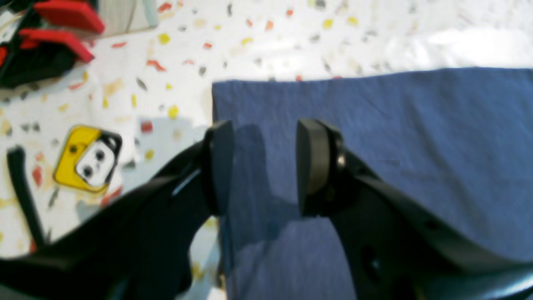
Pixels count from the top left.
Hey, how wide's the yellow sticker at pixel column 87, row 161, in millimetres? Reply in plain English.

To fit around the yellow sticker at pixel column 87, row 161, the fingers should spread 47 millimeters.

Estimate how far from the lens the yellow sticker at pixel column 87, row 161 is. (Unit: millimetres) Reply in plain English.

The distance from the camera to the yellow sticker at pixel column 87, row 161 comes out to 187 millimeters.

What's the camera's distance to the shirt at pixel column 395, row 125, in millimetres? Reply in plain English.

Relative to the camera, the shirt at pixel column 395, row 125 sits at a depth of 209 millimeters.

